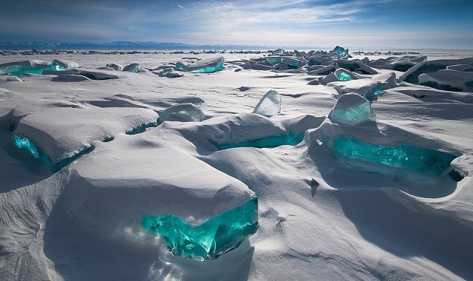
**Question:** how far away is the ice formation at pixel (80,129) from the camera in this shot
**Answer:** It's 2.06m away.

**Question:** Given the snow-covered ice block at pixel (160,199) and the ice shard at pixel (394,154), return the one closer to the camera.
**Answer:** The snow-covered ice block is nearer.

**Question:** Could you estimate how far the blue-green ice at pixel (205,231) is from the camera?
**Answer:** About 1.32m.

